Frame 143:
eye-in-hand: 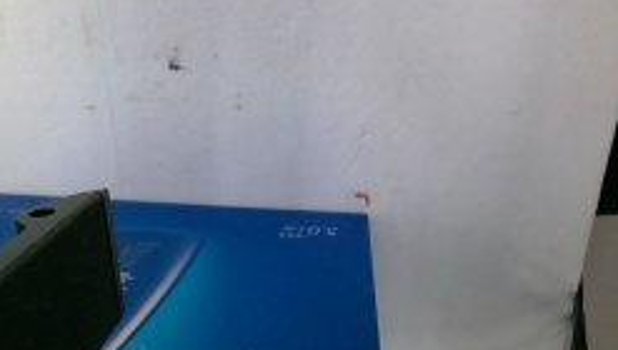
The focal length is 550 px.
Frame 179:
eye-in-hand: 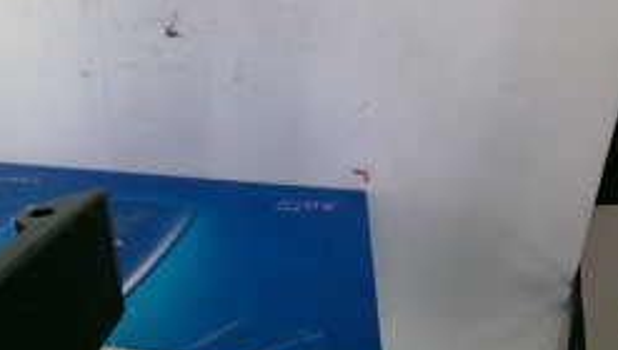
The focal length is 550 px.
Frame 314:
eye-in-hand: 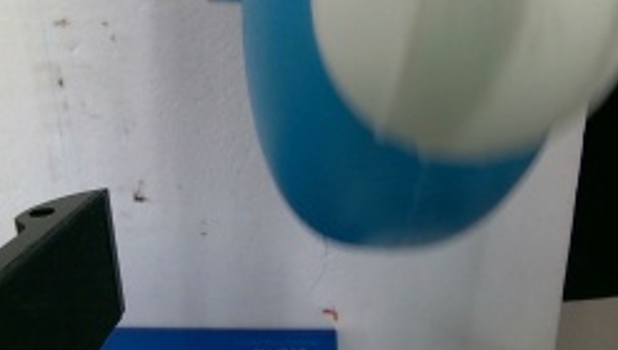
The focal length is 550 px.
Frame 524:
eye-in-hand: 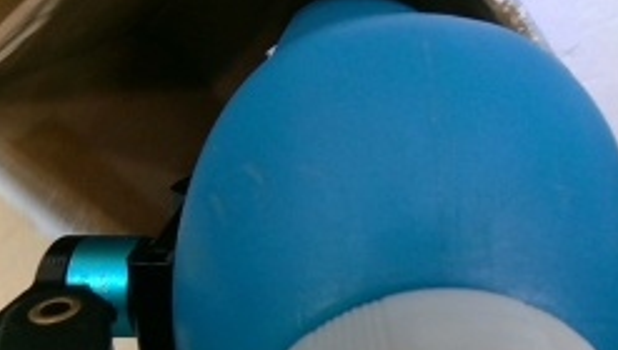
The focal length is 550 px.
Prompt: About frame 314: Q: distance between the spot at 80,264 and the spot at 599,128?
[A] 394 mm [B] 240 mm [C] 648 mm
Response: A

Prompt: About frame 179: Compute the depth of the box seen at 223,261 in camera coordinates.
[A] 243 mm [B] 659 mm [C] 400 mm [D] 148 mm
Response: A

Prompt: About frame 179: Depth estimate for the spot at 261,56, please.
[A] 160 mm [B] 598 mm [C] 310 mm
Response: C

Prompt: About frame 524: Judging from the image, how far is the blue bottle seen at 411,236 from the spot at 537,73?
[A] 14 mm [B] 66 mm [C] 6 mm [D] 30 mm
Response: D

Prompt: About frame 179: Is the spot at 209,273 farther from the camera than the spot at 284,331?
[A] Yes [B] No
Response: A

